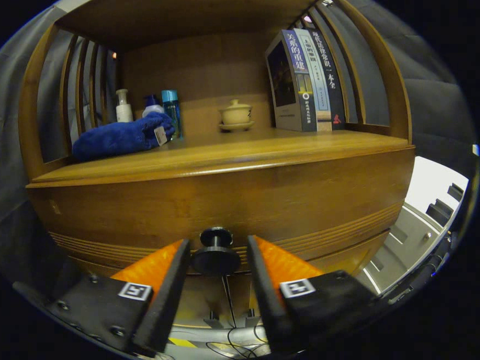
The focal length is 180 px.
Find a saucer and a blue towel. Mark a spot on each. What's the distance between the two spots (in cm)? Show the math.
Saucer: at (230, 127), depth ~ 40.1 cm
Blue towel: at (118, 138), depth ~ 25.6 cm
Difference in the image plane ~ 19.8 cm
Depth difference = 40.1 - 25.6 = 14.5 cm
Distance = sqrt(difference in the image plane**2 + depth difference**2) = sqrt(19.8**2 + 14.5**2) = 24.5 cm
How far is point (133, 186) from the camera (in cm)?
15.0
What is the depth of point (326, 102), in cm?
26.3
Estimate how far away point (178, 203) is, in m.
0.15
